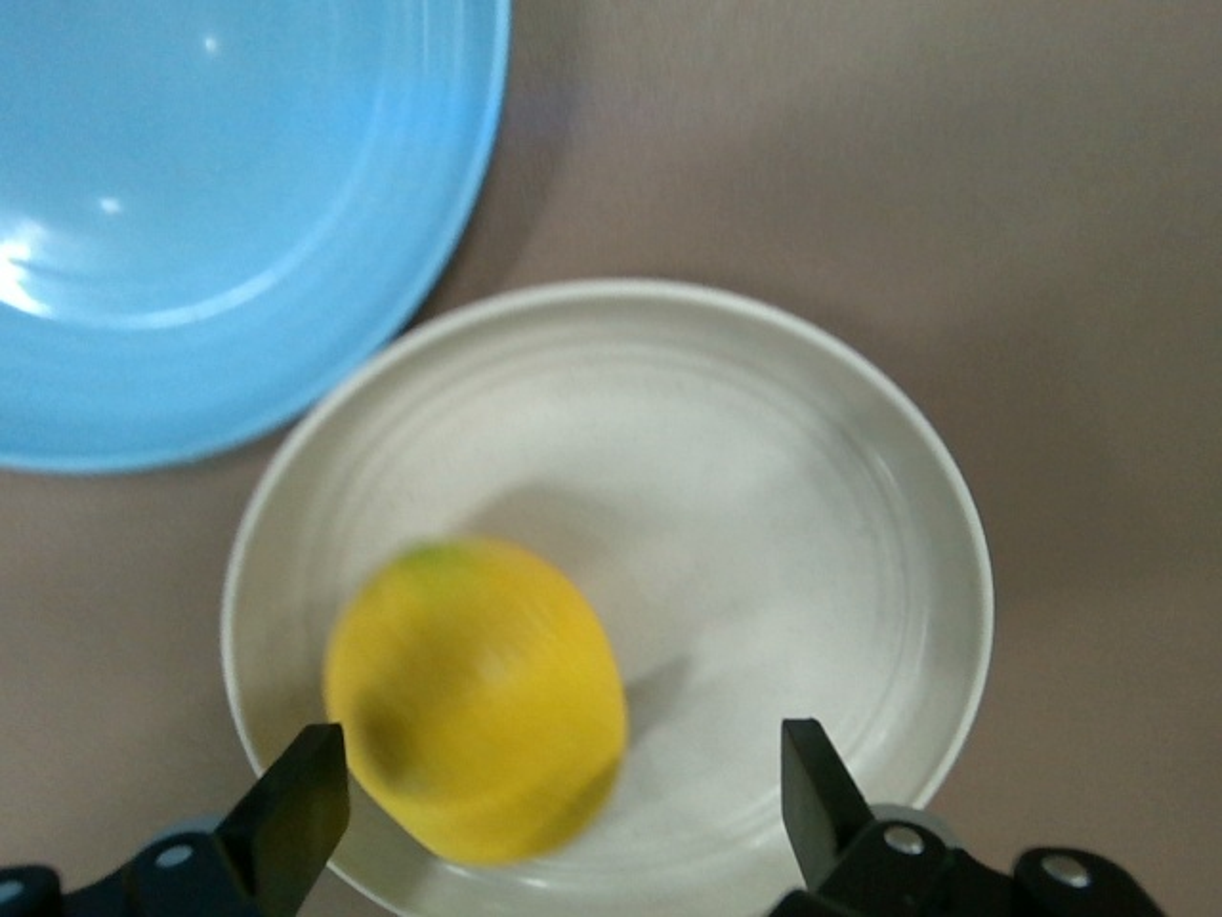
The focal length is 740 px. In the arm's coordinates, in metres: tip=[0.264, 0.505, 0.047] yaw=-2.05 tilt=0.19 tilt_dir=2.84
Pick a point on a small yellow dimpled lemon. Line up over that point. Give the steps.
Small yellow dimpled lemon: pixel (472, 688)
Going straight down, the gripper lands at: (567, 719)
Gap right in the image ≈ -0.021 m
Gap up in the image ≈ 0.010 m
Image right, in the arm's axes = (cos(yaw), sin(yaw)) = (cos(-2.05), sin(-2.05)) = (-0.461, -0.887)
Image up, in the arm's axes = (-sin(yaw), cos(yaw)) = (0.887, -0.461)
Move = gap right × image right + gap up × image up = -0.021 × (-0.461, -0.887) + 0.010 × (0.887, -0.461) = (0.019, 0.014) m
Goal = tip + move = (0.264, 0.505) + (0.019, 0.014) = (0.283, 0.519) m
Distance to move = √(0.019² + 0.014²) = 0.024 m
Lined up before moving (within 0.02 m)? 0.024 ≥ 0.02, so no
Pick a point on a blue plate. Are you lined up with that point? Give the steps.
Blue plate: pixel (239, 180)
Going straight down, the gripper lands at: (567, 719)
Gap right in the image ≈ -0.075 m
Gap up in the image ≈ 0.118 m
Image right, in the arm's axes = (cos(yaw), sin(yaw)) = (cos(-2.05), sin(-2.05)) = (-0.461, -0.887)
Image up, in the arm's axes = (-sin(yaw), cos(yaw)) = (0.887, -0.461)
Move = gap right × image right + gap up × image up = -0.075 × (-0.461, -0.887) + 0.118 × (0.887, -0.461) = (0.139, 0.012) m
Goal = tip + move = (0.264, 0.505) + (0.139, 0.012) = (0.403, 0.517) m
Distance to move = √(0.139² + 0.012²) = 0.140 m
Lined up (within 0.02 m)? 0.140 ≥ 0.02, so no
